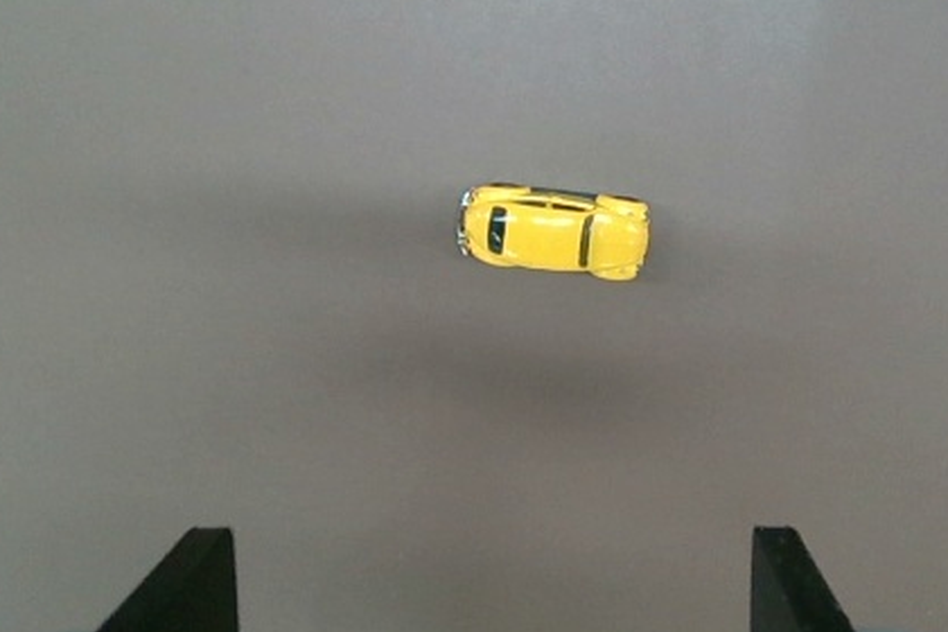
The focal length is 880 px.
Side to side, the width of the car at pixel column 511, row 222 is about 0.05 m.
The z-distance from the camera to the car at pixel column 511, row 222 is 0.48 m.
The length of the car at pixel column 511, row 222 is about 0.11 m.
